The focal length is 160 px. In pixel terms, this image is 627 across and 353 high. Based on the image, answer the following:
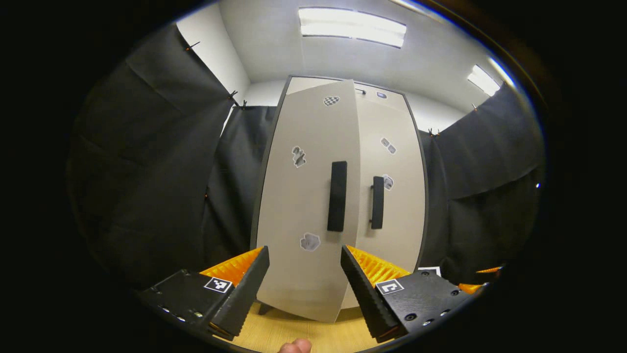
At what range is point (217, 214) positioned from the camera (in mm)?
732

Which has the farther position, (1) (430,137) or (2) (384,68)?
(2) (384,68)

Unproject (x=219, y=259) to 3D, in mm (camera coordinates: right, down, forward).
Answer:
(-523, 520, 656)

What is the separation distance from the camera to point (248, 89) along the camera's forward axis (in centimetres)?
178.9

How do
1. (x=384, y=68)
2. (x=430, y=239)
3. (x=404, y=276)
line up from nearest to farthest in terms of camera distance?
(x=404, y=276) < (x=430, y=239) < (x=384, y=68)

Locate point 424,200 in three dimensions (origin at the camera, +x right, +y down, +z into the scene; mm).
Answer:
(314, 71, 354)

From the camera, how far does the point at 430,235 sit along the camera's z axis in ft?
2.23

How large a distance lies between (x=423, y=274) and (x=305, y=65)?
230.5 cm

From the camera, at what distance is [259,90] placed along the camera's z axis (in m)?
1.78

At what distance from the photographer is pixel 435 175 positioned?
2.560ft

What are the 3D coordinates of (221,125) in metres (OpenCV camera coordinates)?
(-0.601, -0.389, 0.853)

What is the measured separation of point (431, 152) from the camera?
0.84 meters

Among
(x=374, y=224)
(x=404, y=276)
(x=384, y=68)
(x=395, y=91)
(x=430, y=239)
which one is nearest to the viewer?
(x=404, y=276)

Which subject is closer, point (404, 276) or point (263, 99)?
point (404, 276)

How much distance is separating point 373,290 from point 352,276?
0.04m

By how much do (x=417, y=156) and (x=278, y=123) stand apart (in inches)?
16.28

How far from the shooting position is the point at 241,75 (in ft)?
5.05

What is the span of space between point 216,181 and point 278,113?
63.3 cm

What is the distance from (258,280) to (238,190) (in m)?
0.80

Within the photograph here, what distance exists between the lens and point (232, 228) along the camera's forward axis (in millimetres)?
735

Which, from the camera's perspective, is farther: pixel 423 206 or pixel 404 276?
pixel 423 206

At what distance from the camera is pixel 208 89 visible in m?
0.63

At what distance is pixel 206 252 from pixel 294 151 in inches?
33.39
